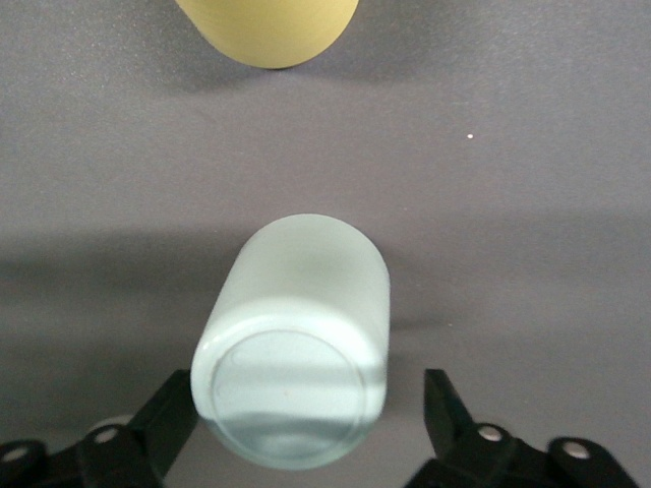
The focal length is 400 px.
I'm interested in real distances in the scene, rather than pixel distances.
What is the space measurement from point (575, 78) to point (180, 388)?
8.01 inches

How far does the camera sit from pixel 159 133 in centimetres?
17.6

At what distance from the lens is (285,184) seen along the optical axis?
181 millimetres

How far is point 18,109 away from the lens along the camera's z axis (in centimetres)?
17.3

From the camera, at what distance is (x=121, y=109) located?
0.173 meters

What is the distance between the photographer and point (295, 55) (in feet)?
0.514

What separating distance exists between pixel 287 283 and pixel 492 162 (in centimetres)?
11.7

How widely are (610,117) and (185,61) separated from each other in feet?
0.617

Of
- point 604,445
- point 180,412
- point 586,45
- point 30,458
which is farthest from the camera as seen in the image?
point 604,445

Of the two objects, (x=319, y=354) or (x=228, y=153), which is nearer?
(x=319, y=354)

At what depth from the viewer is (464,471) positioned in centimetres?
8.8

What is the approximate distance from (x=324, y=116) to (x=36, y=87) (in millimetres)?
127

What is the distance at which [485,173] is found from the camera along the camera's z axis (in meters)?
0.179

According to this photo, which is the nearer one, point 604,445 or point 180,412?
point 180,412

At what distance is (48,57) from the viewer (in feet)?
0.551

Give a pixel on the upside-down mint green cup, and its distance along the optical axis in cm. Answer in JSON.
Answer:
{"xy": [300, 334], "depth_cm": 10.6}

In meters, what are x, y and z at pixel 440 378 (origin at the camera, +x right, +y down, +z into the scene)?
(0.040, 0.047, 0.139)

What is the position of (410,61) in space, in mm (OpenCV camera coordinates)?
(35, -79, 168)
